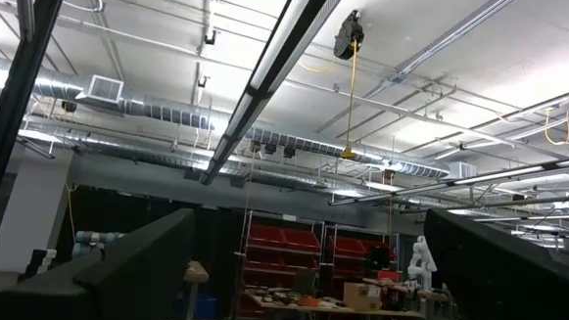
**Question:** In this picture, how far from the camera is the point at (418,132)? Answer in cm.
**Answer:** 377.0 centimeters

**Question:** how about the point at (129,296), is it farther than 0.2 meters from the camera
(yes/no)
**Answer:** no

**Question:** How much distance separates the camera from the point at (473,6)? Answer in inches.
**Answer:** 77.8 inches

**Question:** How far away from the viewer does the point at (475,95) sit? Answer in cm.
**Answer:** 288.1 centimeters

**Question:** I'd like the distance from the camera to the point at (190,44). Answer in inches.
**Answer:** 108.0 inches

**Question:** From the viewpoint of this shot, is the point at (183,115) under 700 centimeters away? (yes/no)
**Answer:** yes

